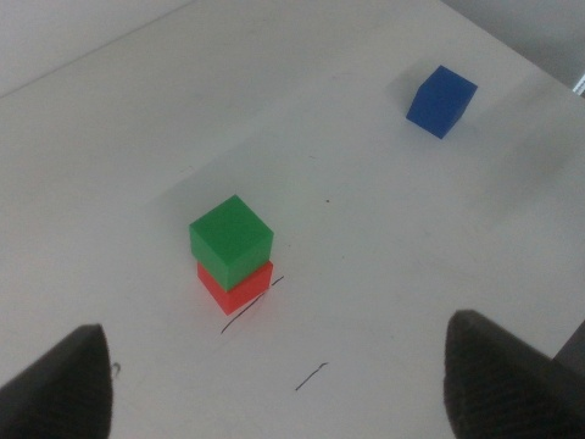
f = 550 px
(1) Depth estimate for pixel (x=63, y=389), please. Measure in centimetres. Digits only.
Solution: 9.3
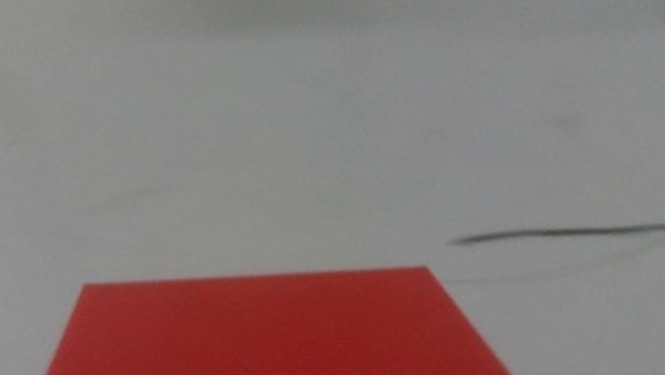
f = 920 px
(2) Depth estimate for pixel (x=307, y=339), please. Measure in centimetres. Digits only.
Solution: 12.0
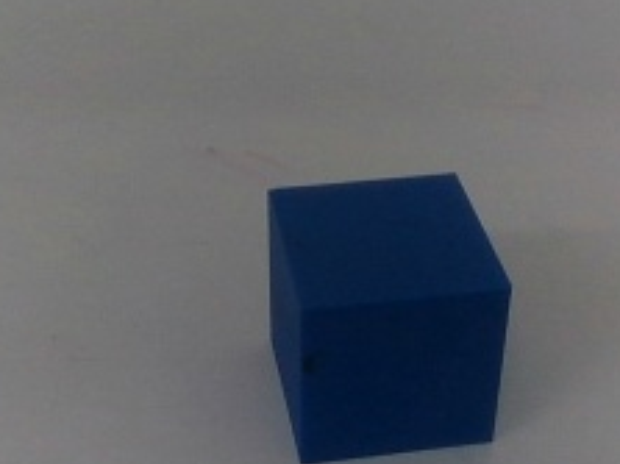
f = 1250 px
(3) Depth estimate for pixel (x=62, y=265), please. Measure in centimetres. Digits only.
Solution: 38.0
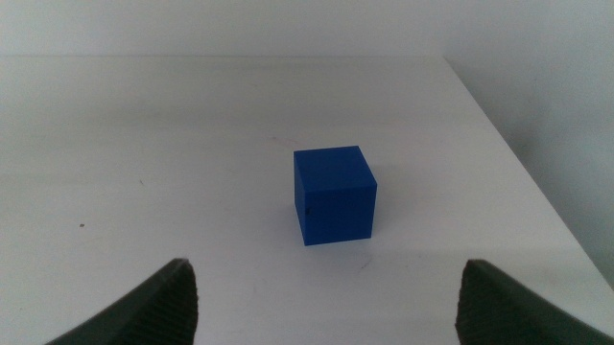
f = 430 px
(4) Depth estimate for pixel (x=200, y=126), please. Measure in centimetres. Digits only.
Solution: 45.9
